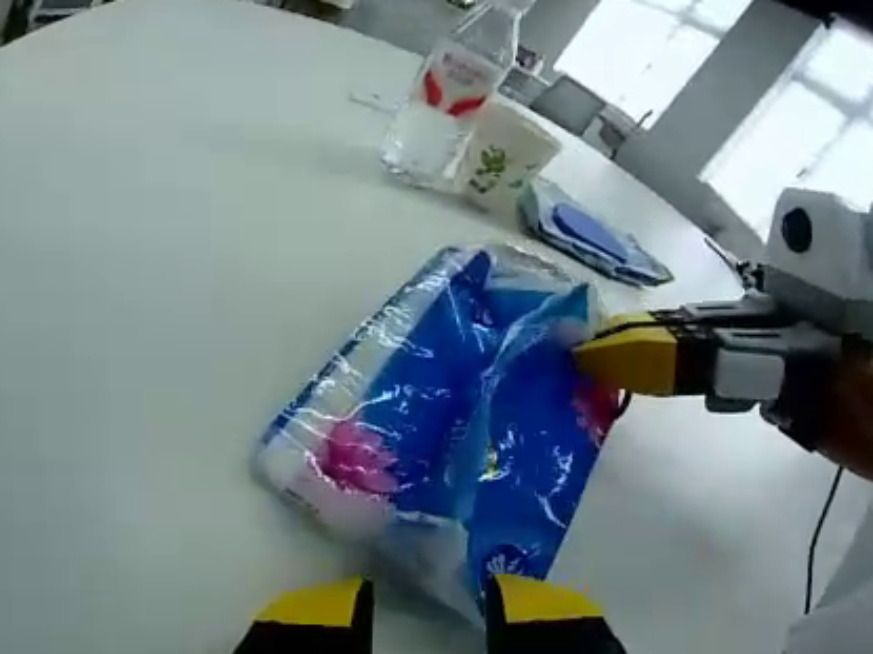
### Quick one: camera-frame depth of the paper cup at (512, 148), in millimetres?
The paper cup at (512, 148) is at a depth of 300 millimetres.

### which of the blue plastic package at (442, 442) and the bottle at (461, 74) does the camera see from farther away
Of the blue plastic package at (442, 442) and the bottle at (461, 74), the one with the larger depth is the bottle.

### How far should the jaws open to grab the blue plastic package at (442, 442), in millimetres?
The span of the blue plastic package at (442, 442) from edge to edge is 105 millimetres.

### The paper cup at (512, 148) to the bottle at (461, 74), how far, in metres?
The estimated distance from the bottle at (461, 74) to the paper cup at (512, 148) is 0.074 metres.

